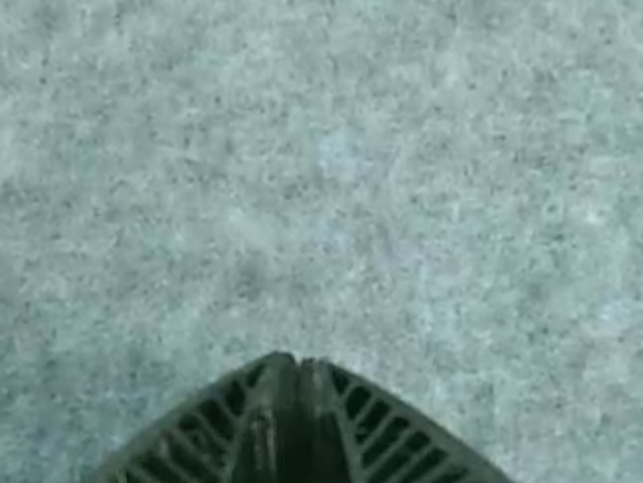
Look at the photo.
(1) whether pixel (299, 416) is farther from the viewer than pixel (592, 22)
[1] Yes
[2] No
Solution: 2
